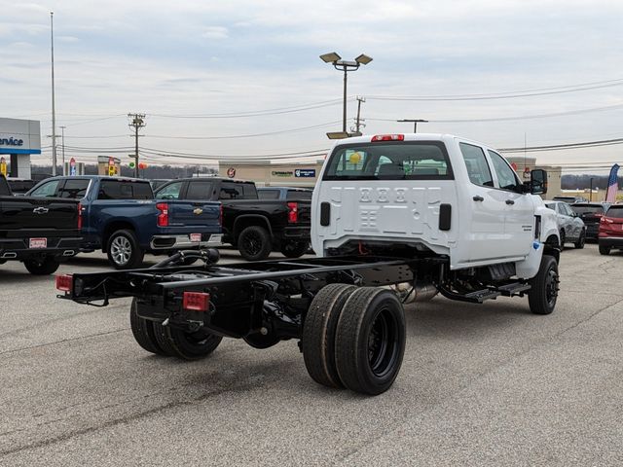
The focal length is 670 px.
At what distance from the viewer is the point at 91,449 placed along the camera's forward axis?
159 inches

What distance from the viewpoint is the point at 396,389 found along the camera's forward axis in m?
5.43

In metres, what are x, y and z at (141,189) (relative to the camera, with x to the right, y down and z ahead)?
(-3.58, -0.93, 14.08)

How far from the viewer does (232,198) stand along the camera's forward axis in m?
16.1

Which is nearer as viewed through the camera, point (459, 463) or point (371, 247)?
point (459, 463)

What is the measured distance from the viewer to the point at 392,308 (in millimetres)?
5457

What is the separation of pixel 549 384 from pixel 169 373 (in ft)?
10.5

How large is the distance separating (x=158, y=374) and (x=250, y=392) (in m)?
0.94

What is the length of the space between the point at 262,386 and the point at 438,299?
5.46m

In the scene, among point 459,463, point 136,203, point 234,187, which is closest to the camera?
point 459,463

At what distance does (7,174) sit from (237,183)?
31.9 m

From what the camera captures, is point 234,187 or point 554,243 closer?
point 554,243

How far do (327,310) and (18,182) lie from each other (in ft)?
63.6

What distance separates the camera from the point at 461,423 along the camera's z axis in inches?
182

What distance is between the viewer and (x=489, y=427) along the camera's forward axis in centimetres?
454

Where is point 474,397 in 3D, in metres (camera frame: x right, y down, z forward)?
(1.28, 1.28, 5.23)

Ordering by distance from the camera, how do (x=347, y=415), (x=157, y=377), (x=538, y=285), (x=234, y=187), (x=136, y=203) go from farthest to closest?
(x=234, y=187) → (x=136, y=203) → (x=538, y=285) → (x=157, y=377) → (x=347, y=415)

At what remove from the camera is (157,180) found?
27594 millimetres

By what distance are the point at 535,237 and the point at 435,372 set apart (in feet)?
12.3

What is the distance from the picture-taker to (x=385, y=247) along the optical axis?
7785 mm

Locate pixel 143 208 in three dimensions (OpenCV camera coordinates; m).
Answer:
(-3.17, -0.47, 12.62)

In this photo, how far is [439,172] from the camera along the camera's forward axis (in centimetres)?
727

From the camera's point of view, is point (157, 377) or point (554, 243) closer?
point (157, 377)
